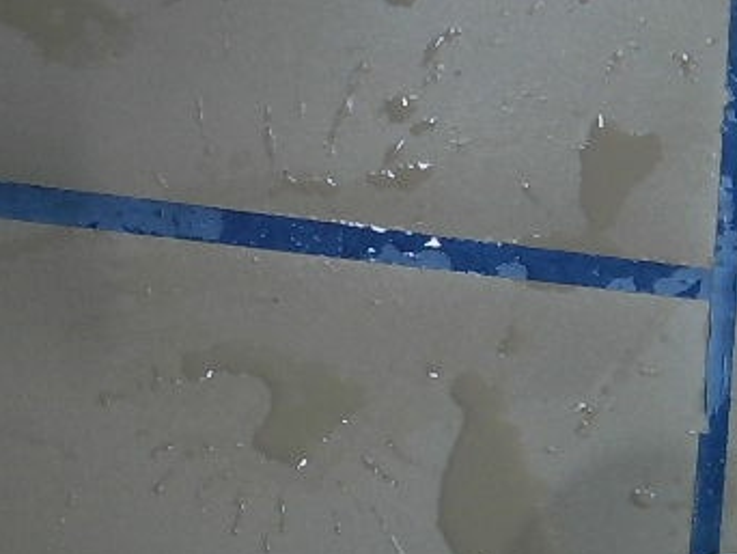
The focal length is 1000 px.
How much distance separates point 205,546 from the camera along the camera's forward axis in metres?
0.274

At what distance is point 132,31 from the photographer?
0.273m

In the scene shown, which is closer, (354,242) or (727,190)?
(354,242)

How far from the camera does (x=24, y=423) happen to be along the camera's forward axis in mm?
260

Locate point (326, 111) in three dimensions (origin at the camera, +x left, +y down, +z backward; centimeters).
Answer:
(1.2, -4.8, -29.0)

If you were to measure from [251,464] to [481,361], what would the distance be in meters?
0.076

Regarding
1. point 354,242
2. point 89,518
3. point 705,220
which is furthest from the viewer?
point 705,220

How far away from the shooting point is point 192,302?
10.85 inches

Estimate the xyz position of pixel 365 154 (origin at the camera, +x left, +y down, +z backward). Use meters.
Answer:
(0.001, -0.036, -0.293)

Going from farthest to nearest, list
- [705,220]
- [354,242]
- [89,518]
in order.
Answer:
1. [705,220]
2. [354,242]
3. [89,518]

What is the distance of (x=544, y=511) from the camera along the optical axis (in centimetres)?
30.6

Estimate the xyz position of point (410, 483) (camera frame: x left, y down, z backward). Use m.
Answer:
(-0.012, 0.061, -0.293)

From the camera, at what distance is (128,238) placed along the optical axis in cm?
27.1

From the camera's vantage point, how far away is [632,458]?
31.6cm

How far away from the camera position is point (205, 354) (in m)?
0.276

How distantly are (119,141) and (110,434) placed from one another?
3.16 inches

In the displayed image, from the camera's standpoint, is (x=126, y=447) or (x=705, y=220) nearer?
(x=126, y=447)

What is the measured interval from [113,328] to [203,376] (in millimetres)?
28

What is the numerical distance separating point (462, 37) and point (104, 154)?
0.111 metres

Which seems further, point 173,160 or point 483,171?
point 483,171

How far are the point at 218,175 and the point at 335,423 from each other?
0.256 ft

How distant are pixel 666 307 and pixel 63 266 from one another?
18.4 centimetres

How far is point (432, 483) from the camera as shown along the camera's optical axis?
29.6 centimetres
